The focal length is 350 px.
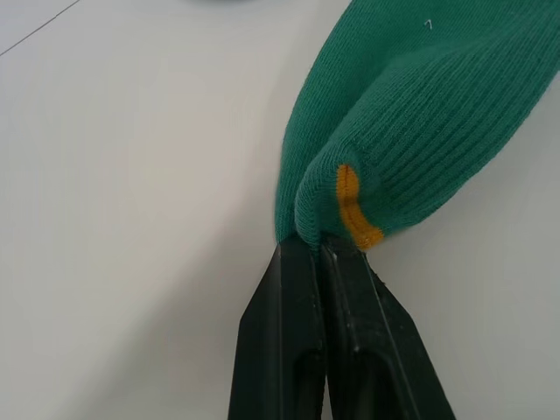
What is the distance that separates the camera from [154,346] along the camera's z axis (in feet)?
0.31

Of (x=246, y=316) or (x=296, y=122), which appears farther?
(x=296, y=122)

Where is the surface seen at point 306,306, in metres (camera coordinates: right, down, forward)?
(0.005, 0.018, 0.063)

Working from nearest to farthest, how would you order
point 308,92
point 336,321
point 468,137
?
point 336,321 → point 468,137 → point 308,92

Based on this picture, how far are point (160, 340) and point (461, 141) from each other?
95mm

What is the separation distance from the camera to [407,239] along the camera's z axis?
90 millimetres

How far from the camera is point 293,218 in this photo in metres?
0.09

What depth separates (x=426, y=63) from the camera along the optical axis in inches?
3.62

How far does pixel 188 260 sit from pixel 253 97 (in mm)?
59

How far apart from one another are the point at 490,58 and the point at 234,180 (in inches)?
3.04

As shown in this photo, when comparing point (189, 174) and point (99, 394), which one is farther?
point (189, 174)

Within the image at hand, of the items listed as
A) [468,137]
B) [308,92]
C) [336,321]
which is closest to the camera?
[336,321]

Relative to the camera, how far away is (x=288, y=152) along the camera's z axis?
0.341 ft

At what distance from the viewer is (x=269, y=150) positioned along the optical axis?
4.22 inches

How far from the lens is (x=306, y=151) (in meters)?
0.10

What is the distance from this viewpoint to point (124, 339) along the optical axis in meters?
0.10

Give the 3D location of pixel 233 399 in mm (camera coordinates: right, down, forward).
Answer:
(-7, 30, 54)

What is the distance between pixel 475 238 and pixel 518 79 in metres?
0.04

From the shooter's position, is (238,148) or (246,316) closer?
(246,316)

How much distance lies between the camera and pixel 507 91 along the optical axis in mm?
86

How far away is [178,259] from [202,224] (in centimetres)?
1.2

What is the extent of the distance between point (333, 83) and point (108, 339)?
3.95 inches

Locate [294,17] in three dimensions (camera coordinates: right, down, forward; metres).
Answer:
(0.006, -0.073, 0.131)
